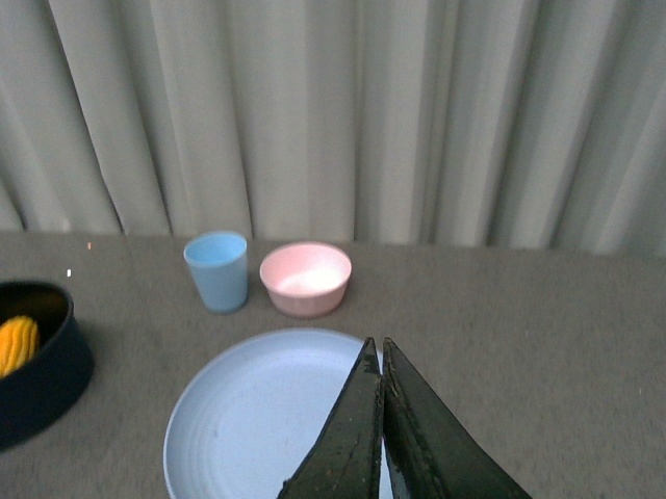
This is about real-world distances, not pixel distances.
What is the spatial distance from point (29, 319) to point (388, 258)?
0.479 m

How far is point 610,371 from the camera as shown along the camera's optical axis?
0.451 metres

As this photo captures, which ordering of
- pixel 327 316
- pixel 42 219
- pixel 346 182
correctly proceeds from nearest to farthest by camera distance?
1. pixel 327 316
2. pixel 346 182
3. pixel 42 219

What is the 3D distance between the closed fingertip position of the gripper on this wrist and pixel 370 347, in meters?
0.003

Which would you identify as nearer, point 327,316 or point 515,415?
point 515,415

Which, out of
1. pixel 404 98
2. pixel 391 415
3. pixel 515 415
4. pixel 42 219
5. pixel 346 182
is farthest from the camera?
pixel 42 219

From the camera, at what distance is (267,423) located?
1.282 feet

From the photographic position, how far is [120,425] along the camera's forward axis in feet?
1.312

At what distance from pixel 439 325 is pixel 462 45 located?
0.380 meters

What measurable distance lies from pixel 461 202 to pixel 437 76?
0.640 ft

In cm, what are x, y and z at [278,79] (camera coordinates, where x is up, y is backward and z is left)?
(23.8, -56.1, 7.5)

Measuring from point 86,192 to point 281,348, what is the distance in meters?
0.460

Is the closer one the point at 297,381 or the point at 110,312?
the point at 297,381

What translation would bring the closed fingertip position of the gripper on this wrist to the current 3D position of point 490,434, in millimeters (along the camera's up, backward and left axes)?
(-147, -287, -140)

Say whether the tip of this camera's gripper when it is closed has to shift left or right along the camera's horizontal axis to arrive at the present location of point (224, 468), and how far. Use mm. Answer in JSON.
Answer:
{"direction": "left", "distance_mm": 101}

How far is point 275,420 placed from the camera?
0.394 meters

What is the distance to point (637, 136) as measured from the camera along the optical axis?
1.841 feet

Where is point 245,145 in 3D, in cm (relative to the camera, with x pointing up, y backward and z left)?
(16.7, -63.1, 13.5)

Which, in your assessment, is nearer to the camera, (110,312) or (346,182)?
(110,312)

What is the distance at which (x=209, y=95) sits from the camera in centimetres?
56.4

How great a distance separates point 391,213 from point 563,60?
1.017ft

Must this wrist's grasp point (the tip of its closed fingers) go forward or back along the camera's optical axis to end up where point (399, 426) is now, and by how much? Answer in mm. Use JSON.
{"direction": "back", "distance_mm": 24}

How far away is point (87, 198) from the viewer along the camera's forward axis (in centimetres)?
68.2

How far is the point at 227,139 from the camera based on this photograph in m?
0.605

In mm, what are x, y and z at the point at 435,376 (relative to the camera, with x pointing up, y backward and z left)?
(-132, -446, -110)

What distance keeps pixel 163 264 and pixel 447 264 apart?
438 millimetres

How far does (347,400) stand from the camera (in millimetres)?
76
